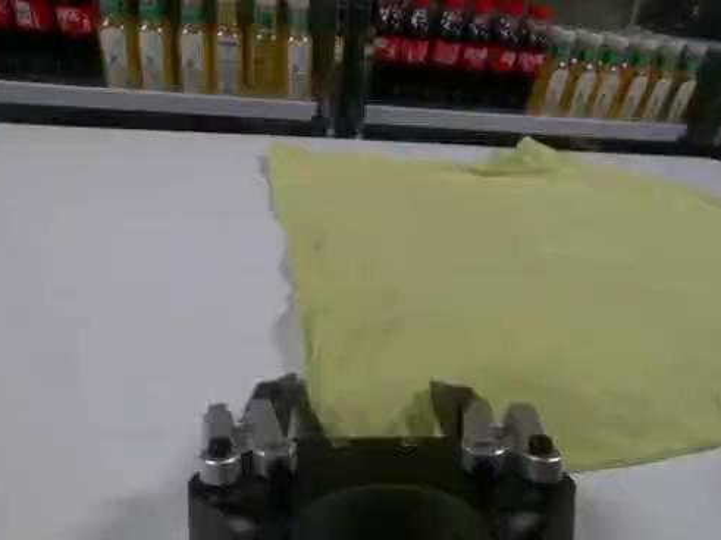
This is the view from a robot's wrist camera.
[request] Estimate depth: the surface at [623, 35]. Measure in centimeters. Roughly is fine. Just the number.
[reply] 117
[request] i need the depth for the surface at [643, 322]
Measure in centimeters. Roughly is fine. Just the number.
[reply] 33
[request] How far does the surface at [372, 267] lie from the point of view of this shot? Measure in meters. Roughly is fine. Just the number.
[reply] 0.33
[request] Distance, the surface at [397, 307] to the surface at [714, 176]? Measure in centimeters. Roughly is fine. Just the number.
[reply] 60
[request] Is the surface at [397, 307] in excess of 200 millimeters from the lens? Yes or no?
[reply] Yes.
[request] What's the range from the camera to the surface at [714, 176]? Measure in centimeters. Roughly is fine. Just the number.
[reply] 67
